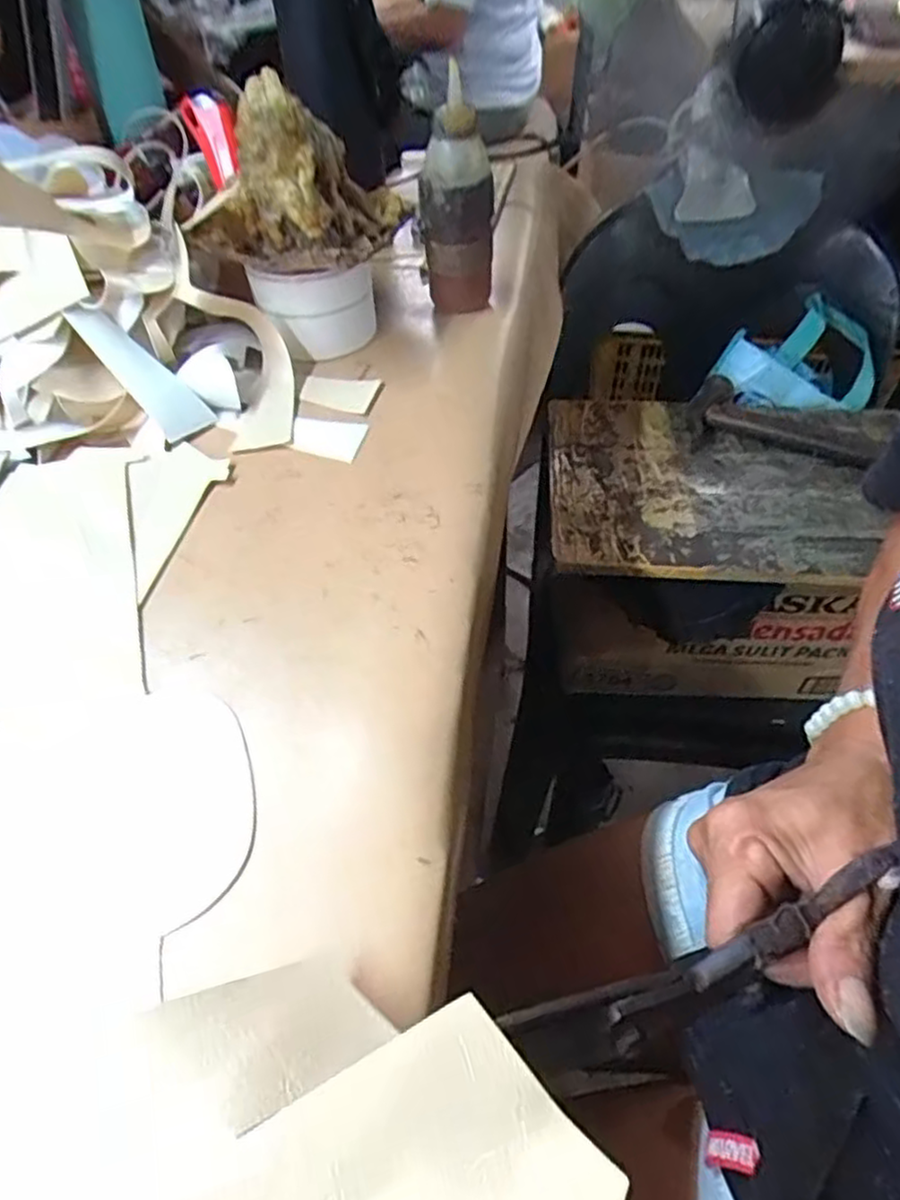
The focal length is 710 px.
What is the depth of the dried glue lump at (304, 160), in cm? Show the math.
Endpoints: (241, 92), (392, 238)
Physical size ≈ 13.2 cm
Apparent size = √((392 − 241)² + (238 − 92)²) = 210 px
Depth = focal length × physical size / apparent size = 710 × 13.2 / 210 = 44.6 cm
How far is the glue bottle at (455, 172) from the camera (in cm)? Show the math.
Endpoints: (453, 58), (451, 316)
Physical size ≈ 18.2 cm
Apparent size = √((453 − 451)² + (316 − 58)²) = 258 px
Depth = focal length × physical size / apparent size = 710 × 18.2 / 258 = 50.1 cm
